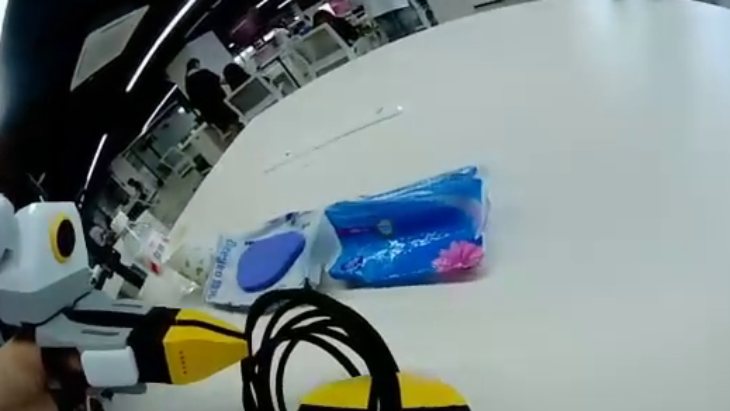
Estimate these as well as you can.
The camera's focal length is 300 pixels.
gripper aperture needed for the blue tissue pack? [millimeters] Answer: 79
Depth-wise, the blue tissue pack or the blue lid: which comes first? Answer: blue tissue pack
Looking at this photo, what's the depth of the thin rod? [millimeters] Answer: 479
